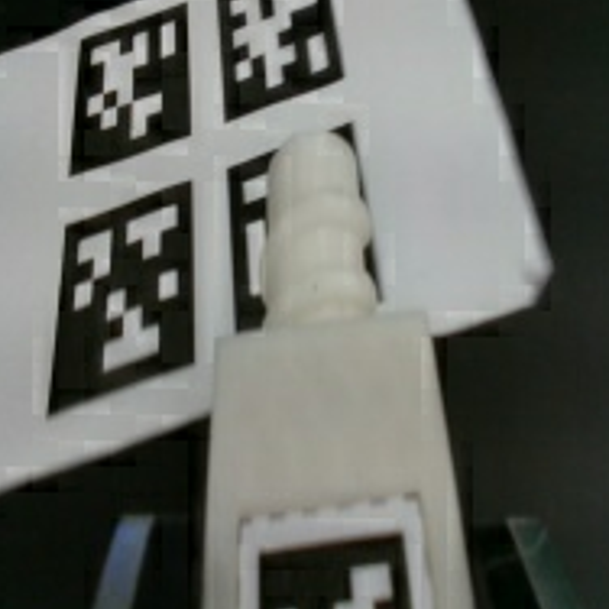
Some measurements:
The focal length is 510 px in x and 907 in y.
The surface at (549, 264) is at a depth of 16 centimeters.
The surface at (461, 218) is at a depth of 17 centimeters.
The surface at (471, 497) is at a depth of 14 centimeters.
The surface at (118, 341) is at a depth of 17 centimeters.
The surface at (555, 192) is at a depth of 17 centimeters.
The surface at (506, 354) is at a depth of 15 centimeters.
